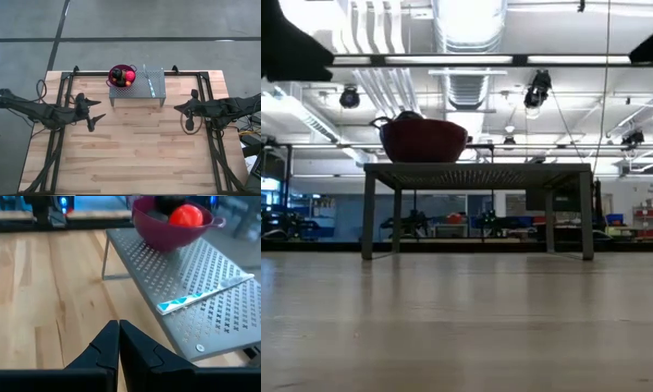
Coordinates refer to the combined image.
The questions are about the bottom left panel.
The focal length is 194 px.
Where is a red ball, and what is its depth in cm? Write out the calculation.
Pixel: (185, 215)
Opposite edges: (170, 215), (203, 215)
Apparent size = 203 − 170 = 33 px
True size ≈ 5.3 cm
Distance from the camera = focal length × true size / apparent size = 194 × 5.3 / 33 = 31.2 cm
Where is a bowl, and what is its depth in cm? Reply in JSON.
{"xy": [167, 234], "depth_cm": 32.8}
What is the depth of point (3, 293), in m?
0.448
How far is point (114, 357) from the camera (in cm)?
6.5
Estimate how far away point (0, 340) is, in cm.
35.9
